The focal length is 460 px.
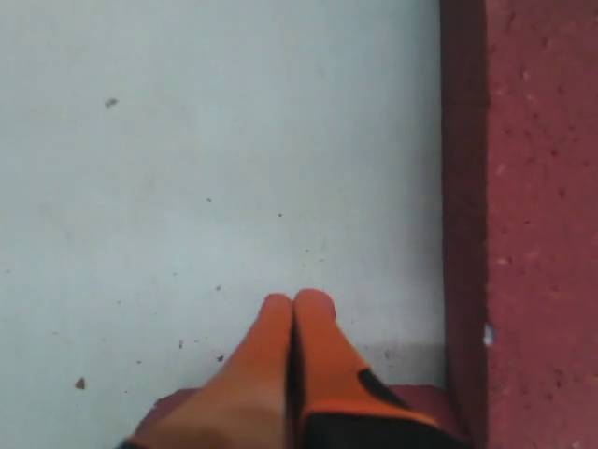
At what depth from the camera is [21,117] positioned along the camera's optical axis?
0.555ft

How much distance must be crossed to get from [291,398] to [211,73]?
0.357ft

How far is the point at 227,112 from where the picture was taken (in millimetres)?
161

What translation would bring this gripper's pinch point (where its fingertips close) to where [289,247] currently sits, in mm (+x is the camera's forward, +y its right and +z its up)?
(46, -3, 17)

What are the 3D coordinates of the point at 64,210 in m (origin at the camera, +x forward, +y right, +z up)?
(0.173, -0.087, -0.002)

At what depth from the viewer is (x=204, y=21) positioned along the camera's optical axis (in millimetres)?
158

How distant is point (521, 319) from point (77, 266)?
151mm

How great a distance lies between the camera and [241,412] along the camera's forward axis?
0.220 ft

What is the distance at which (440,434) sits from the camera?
64 millimetres

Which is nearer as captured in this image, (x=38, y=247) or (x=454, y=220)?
(x=454, y=220)

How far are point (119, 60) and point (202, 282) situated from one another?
84 mm

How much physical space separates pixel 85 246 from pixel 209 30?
0.091 metres

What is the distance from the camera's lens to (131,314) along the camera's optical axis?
17.6 centimetres

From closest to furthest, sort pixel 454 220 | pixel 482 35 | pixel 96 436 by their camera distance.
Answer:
pixel 482 35 → pixel 454 220 → pixel 96 436

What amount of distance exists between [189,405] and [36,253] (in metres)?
0.136

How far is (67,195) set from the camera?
0.172 metres

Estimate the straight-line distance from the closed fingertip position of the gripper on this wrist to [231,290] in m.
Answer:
0.056

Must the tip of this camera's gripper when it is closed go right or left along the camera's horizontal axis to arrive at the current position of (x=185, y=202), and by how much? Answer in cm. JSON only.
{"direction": "left", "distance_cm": 4.0}

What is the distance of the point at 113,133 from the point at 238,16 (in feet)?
0.199

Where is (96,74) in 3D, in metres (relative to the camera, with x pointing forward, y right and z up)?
(0.164, -0.071, 0.046)

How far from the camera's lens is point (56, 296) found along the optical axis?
178 mm

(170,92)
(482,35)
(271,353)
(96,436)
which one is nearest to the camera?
(271,353)

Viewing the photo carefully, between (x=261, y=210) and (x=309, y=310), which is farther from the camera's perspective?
(x=261, y=210)

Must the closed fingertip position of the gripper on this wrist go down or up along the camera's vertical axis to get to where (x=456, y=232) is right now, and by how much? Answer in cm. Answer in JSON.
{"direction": "up", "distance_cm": 2.4}

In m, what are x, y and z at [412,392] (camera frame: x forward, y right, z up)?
(0.162, 0.040, -0.065)

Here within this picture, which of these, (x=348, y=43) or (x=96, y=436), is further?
(x=96, y=436)

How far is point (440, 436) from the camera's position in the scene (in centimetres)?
6.3
